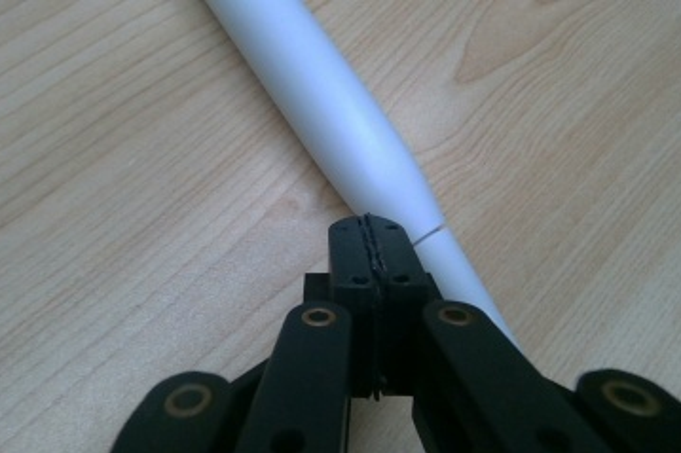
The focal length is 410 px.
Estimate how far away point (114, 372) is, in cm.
10.8
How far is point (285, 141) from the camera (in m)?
0.133
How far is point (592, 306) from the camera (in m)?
0.127
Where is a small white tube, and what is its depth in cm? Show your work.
Pixel: (353, 143)
Edge pixels: (336, 187), (401, 141)
Span in the image = √((401 − 336)² + (187 − 141)²) = 80 px
Actual span ≈ 2.3 cm
Depth = focal length × actual span / span in the image = 410 × 2.3 / 80 = 11.8 cm
